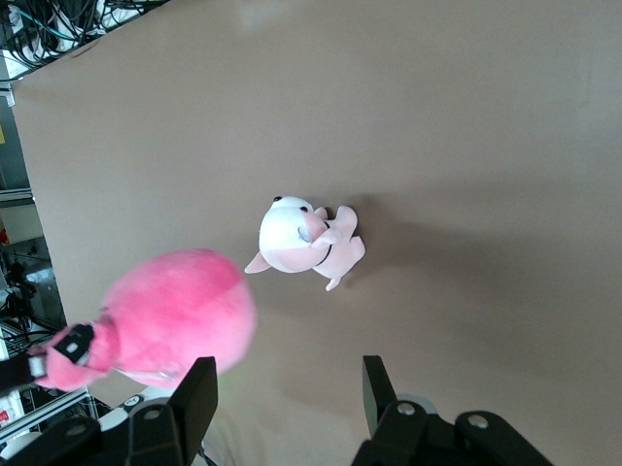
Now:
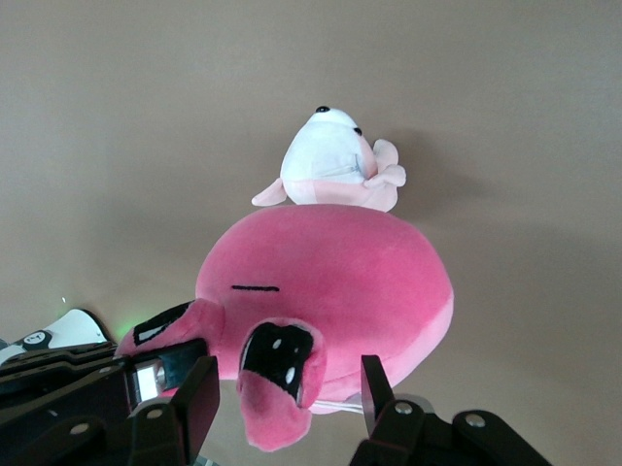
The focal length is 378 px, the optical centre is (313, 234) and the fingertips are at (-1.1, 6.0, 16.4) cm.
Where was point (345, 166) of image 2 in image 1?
[294, 236]
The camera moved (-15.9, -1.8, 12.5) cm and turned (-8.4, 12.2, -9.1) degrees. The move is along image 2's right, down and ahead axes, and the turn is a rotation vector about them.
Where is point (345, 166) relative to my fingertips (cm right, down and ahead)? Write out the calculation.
Same point in image 1: (294, 236)
Lens distortion: small
Without the rotation = (294, 236) rotated by (8.4, -12.2, 9.1) degrees = (215, 170)
Disparity in x = 215 - 345 = -130 px
Pixels from centre = 215 - 313 = -98 px
Depth = (focal length * move right - pixels from centre * move ahead) / disparity = (378 * (-15.9) - (-98) * 12.5) / (-130) = (-6010.2 - (-1225)) / (-130) = -4785.2 / (-130) = 36.8 cm
Right of the camera = (x - centre x) * depth / focal length = (345 - 313) * 36.8 / 378 = 3.1 cm
Down from the camera = (y - centre y) * depth / focal length = (166 - 234) * 36.8 / 378 = -6.6 cm
From the fingertips = (right, down, depth) - fingertips = (3.1, -6.6, 36.8) - (-1.1, 6.0, 16.4) = (4.2, -12.6, 20.4) cm
Is that point where the fingertips would close? no
